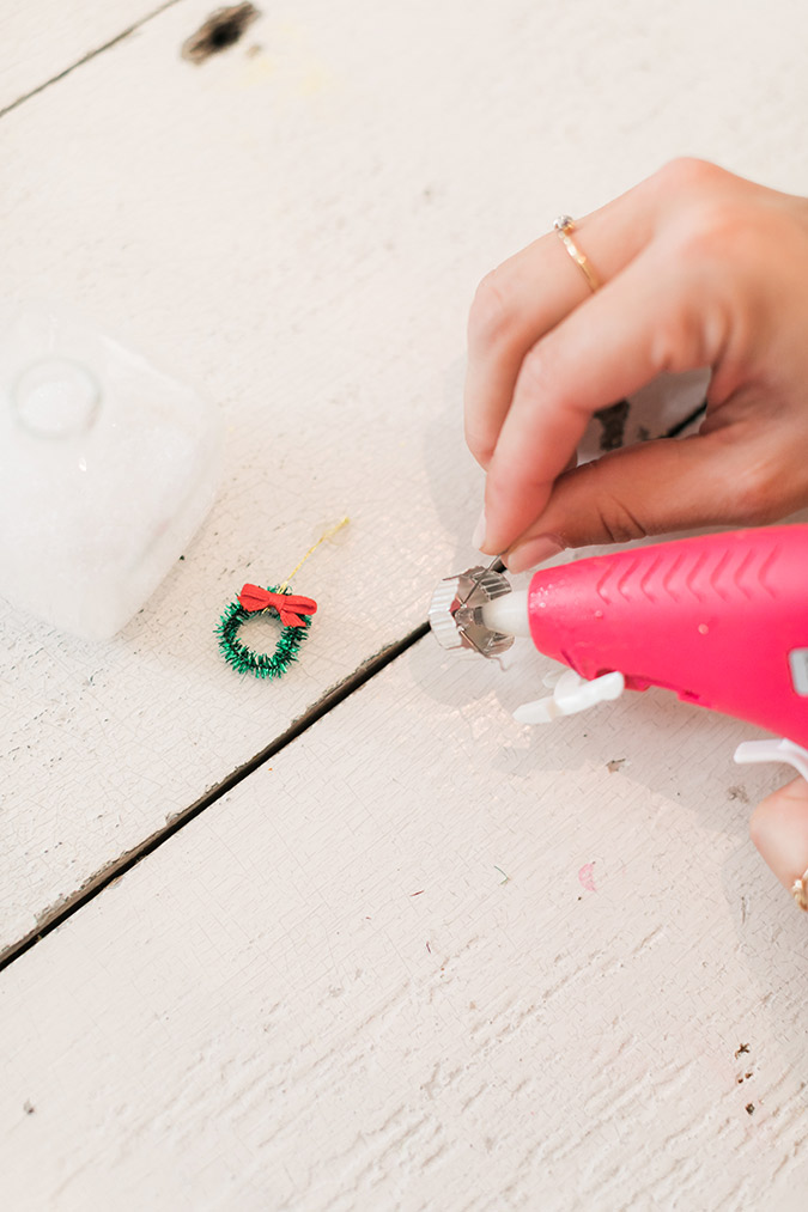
Would you mind estimating how wide the glue gun body seen at (688, 621) is? Tell me briefly. Answer: Close to 1.4 inches.
What length does the gold ring seen at (575, 251) have? Tell me briefly. Answer: Probably 0.8 inches.
What would you say the width of the miniature wreath ornament seen at (286, 638) is? Answer in a sentence. Answer: It measures about 1.0 inches.
depth of the red bow seen at (279, 603)
Answer in a sentence. Answer: I'd estimate 14.2 inches.
How far does the glue gun body seen at (688, 621) lie from the point of view of this shot? Tell me briefly. Answer: 12.4 inches.
what is distance of the miniature wreath ornament seen at (286, 638) to the camera
Answer in a sentence. Answer: Its depth is about 14.3 inches.
